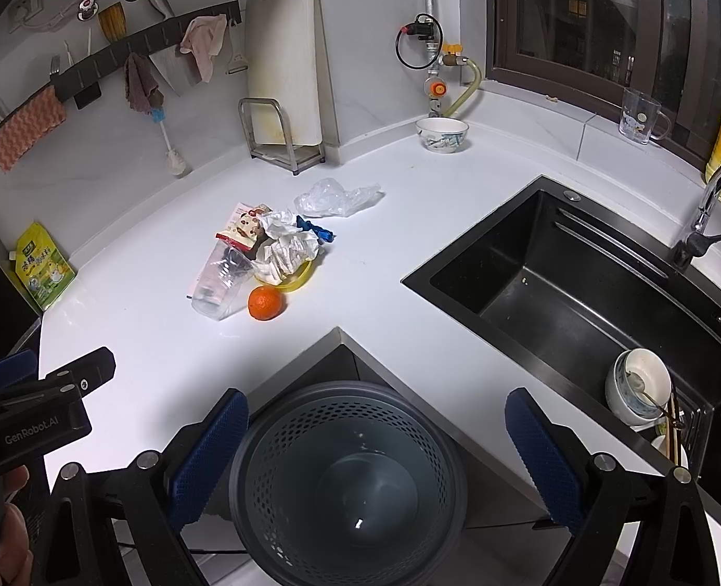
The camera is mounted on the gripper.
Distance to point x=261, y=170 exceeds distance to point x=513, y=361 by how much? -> 37.8 centimetres
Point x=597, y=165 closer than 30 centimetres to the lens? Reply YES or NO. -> NO
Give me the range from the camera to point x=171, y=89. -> 50.3 centimetres
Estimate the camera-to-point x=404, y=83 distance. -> 62.6 centimetres
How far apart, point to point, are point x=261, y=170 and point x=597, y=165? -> 73.7 centimetres
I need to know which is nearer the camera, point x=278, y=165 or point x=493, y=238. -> point x=493, y=238
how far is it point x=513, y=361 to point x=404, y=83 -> 65.4 centimetres
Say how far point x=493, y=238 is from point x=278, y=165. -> 48.8 centimetres
